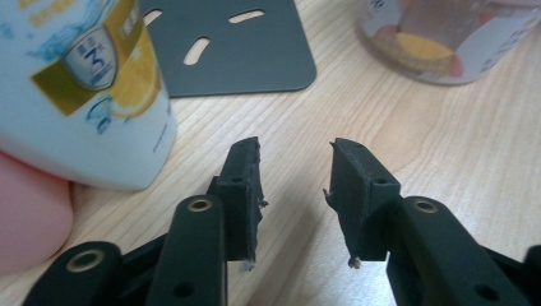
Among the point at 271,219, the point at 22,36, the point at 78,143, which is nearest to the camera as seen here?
the point at 22,36

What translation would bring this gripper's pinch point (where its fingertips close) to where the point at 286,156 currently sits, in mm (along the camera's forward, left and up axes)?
(17, 2, 6)

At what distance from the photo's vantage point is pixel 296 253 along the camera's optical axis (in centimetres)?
10.9

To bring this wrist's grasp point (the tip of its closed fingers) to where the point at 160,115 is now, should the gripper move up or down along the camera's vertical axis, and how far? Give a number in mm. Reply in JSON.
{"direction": "up", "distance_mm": 22}

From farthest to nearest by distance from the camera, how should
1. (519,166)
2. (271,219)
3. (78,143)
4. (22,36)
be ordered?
1. (519,166)
2. (271,219)
3. (78,143)
4. (22,36)

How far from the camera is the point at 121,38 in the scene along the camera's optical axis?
0.076 meters

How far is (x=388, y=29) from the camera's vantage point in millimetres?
158

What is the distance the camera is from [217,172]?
4.84 inches

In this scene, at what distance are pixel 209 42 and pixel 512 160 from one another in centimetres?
17.6

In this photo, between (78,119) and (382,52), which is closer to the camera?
(78,119)

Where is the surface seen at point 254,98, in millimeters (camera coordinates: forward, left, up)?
(146, 9, 29)

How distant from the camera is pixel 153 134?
0.350ft

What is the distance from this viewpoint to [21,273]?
97 mm

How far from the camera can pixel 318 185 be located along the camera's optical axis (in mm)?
124

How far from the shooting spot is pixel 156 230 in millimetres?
108

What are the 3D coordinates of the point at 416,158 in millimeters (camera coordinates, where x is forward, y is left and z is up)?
(136, -72, -3)

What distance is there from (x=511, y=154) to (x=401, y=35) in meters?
0.086

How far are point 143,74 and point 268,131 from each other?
6.3 cm

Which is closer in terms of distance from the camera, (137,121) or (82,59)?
(82,59)

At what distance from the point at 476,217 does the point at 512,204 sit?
0.022 metres

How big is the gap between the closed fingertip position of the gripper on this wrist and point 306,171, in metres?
0.015

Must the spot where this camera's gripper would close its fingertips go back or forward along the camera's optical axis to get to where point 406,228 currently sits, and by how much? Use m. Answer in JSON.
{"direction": "back", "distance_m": 0.049}

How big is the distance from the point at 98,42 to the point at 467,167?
16.0 centimetres

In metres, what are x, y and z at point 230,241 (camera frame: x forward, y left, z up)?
(0.076, 0.011, -0.024)

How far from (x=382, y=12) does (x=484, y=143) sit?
0.091 meters

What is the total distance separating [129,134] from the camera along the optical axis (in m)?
0.093

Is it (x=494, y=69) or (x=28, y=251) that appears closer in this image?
(x=28, y=251)
